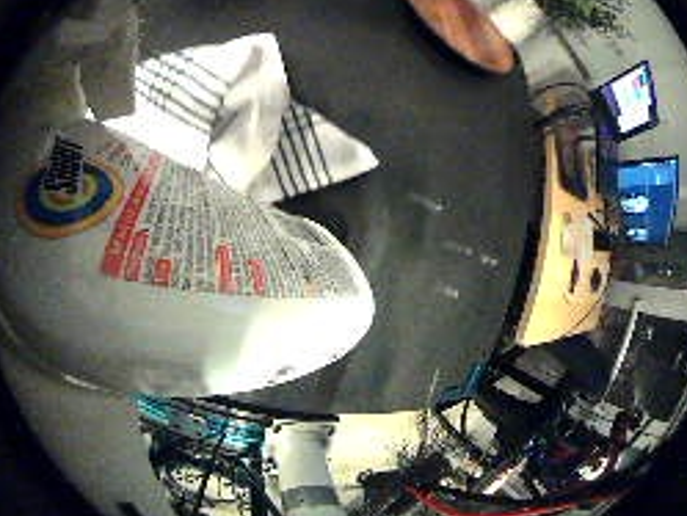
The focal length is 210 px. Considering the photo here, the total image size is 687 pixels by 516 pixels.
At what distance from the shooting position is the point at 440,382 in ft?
0.98

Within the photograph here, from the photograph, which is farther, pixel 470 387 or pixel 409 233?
pixel 470 387

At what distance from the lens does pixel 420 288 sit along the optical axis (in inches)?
10.26

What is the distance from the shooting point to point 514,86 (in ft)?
0.88

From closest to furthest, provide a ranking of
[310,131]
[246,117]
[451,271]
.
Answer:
[246,117]
[310,131]
[451,271]

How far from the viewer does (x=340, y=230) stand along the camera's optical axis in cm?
22.5

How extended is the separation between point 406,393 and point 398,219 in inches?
10.37

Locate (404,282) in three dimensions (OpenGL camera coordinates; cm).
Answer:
(7.5, -3.2, -25.3)

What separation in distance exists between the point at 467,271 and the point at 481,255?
37 millimetres

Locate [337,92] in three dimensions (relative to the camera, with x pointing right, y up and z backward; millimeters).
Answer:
(-9, 195, -199)

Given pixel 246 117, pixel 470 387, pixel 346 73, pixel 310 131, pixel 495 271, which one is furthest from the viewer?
pixel 470 387

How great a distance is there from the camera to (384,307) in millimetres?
252

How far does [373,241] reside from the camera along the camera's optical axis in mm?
236

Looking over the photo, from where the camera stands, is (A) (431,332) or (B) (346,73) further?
(A) (431,332)

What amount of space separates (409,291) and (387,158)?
0.17 m

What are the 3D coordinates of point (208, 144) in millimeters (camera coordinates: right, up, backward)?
(-121, 95, -145)

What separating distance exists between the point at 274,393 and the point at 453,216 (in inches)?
13.06

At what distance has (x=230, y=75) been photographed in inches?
4.21

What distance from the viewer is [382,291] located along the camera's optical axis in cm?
24.8

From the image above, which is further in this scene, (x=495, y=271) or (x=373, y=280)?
(x=495, y=271)

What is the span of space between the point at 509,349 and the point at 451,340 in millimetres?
1484

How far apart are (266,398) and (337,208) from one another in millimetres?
255

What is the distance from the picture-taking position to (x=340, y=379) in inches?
9.96
